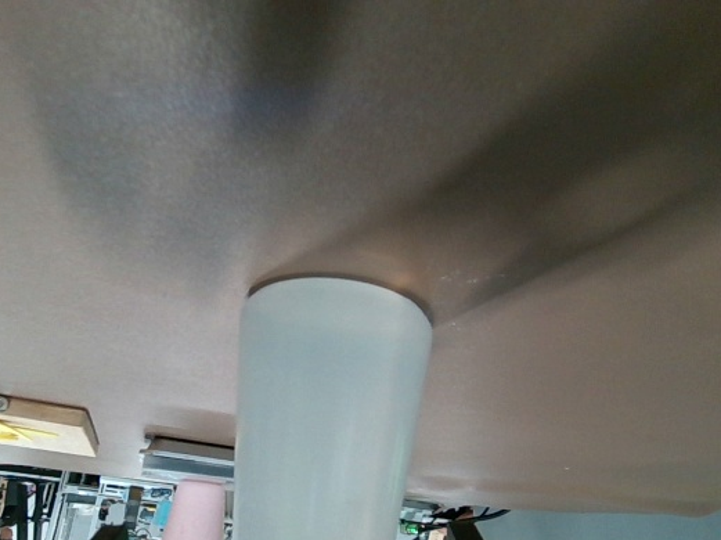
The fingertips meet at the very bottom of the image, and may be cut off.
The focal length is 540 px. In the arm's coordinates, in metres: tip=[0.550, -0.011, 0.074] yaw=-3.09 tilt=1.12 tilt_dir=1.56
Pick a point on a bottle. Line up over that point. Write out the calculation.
Bottle: pixel (323, 472)
Where the gripper would land: (290, 529)
Offset right in the image ≈ 0.008 m
Offset up in the image ≈ 0.006 m
Image right, in the arm's axes = (cos(yaw), sin(yaw)) = (cos(-3.09), sin(-3.09)) = (-0.999, -0.052)
Image up, in the arm's axes = (-sin(yaw), cos(yaw)) = (0.052, -0.999)
Move = offset right × image right + offset up × image up = 0.008 × (-0.999, -0.052) + 0.006 × (0.052, -0.999) = (-0.008, -0.006) m
Target = tip + move = (0.550, -0.011) + (-0.008, -0.006) = (0.542, -0.017) m
Distance to move = √((-0.008)² + (-0.006)²) = 0.010 m
Lined up before the move (within 0.02 m)? 0.010 < 0.02, so yes
